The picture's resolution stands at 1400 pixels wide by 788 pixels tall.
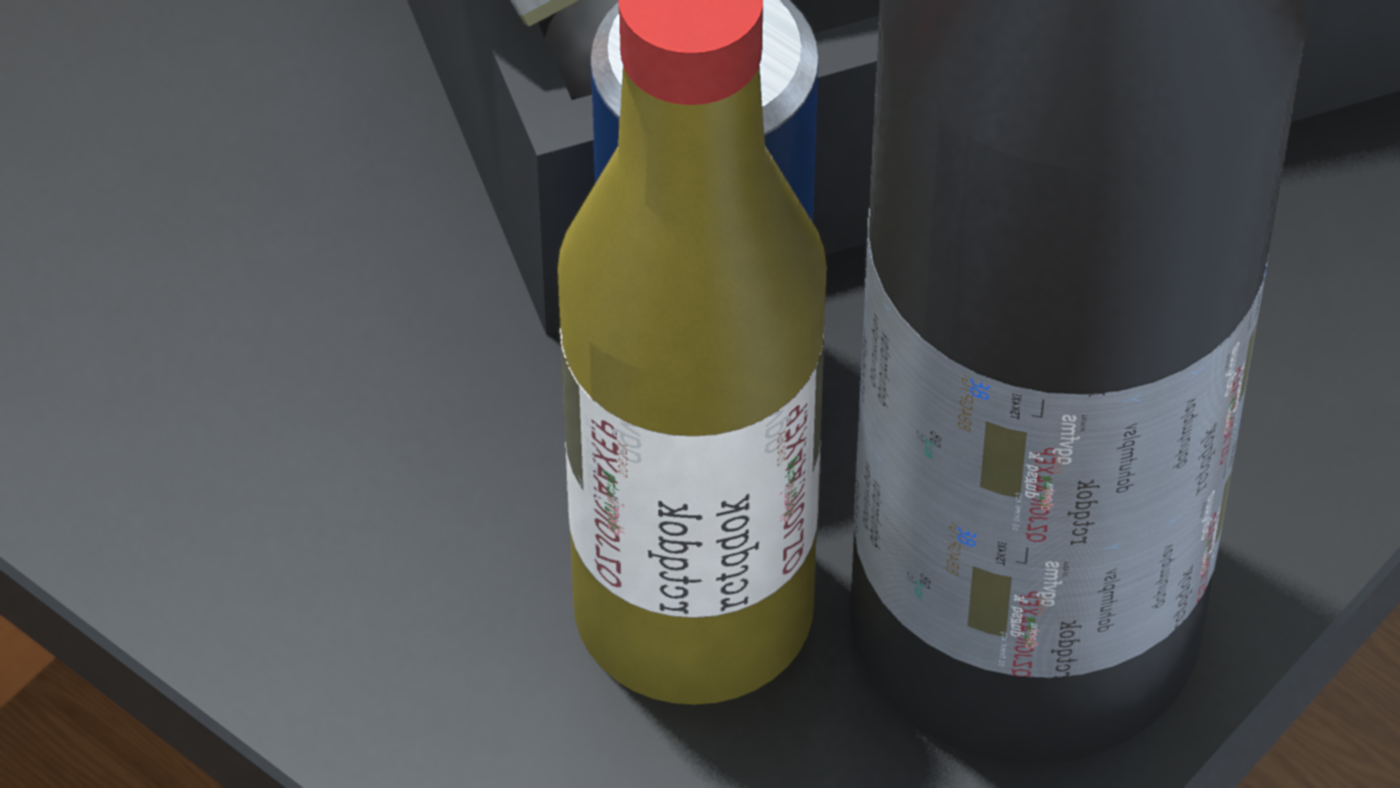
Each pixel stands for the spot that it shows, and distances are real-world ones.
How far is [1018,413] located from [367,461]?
0.752 ft

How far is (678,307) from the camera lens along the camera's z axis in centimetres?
96.1

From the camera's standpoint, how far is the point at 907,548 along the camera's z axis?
1.02 meters

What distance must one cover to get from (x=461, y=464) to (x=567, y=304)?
15.2 cm

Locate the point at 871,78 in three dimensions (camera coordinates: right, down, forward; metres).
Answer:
(0.043, -0.079, 1.110)

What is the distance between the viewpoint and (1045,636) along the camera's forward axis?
3.369ft

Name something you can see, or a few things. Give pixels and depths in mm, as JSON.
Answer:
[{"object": "bottle", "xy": [692, 371], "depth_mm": 970}]

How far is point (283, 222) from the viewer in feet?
3.84

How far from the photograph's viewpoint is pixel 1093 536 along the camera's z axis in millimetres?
993

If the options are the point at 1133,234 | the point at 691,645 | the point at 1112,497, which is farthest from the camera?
the point at 691,645

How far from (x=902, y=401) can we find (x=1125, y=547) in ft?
0.21

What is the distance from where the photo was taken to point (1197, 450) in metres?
0.98

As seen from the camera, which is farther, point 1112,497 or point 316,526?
point 316,526

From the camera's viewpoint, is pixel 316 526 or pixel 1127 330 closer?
pixel 1127 330

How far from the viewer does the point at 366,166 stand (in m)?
1.18

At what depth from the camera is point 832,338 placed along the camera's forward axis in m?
1.15

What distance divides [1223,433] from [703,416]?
0.12 metres

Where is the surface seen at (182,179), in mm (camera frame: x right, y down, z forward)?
(-138, -57, 1179)
